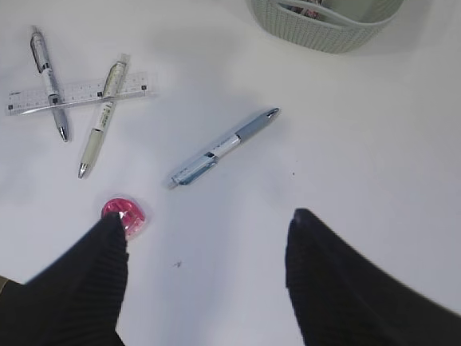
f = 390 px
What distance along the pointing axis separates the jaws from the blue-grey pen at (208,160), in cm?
26.7 centimeters
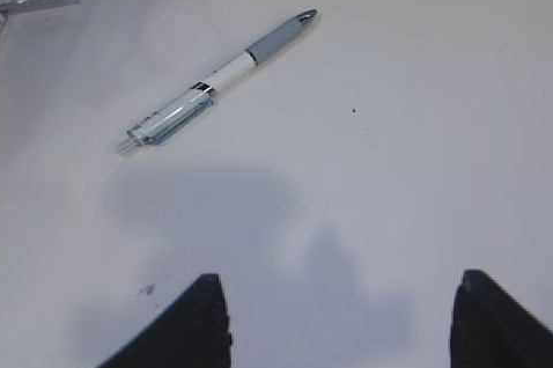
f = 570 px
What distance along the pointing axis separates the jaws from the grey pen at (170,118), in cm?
20.3 centimeters
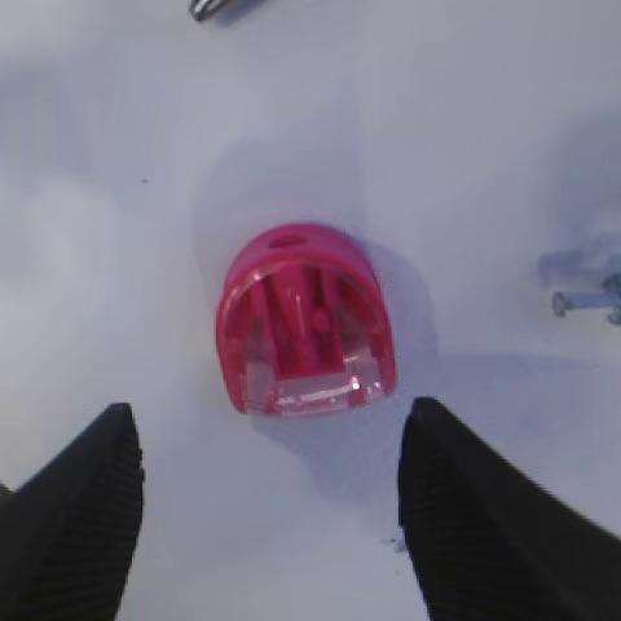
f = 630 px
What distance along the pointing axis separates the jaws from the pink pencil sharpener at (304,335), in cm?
1.5 centimeters
